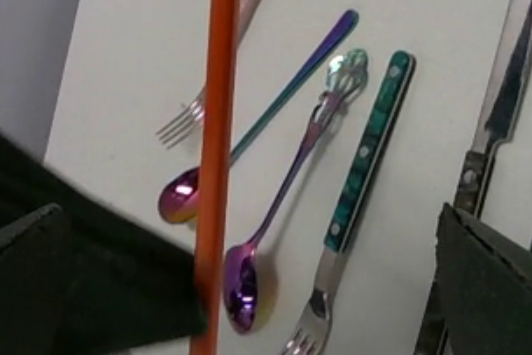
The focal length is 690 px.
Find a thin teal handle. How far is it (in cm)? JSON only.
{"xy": [399, 69], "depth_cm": 36.1}
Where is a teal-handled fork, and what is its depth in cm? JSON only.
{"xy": [303, 348], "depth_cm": 40.4}
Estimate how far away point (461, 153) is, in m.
0.335
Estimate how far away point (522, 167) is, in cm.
30.9
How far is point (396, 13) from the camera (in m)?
0.377
